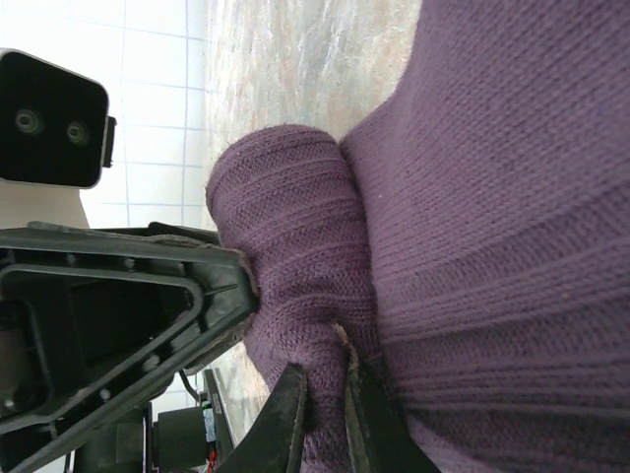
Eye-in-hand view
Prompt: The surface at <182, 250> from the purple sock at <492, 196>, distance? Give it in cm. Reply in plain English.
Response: From the surface at <182, 250> to the purple sock at <492, 196> it is 7.4 cm.

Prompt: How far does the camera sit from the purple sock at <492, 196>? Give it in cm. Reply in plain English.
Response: Relative to the camera, the purple sock at <492, 196> sits at a depth of 6.9 cm.

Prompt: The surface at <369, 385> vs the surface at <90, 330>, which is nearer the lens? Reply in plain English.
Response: Of the two, the surface at <369, 385> and the surface at <90, 330>, the one nearest the camera is the surface at <369, 385>.

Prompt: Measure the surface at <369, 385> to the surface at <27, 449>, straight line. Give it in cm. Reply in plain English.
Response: In the real scene, the surface at <369, 385> and the surface at <27, 449> are separated by 9.1 cm, point to point.

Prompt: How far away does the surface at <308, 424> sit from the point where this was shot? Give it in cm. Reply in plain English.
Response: Relative to the camera, the surface at <308, 424> sits at a depth of 7.9 cm.

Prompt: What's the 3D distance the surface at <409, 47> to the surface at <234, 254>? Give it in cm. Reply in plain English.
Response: The actual distance between the surface at <409, 47> and the surface at <234, 254> is close to 7.2 cm.

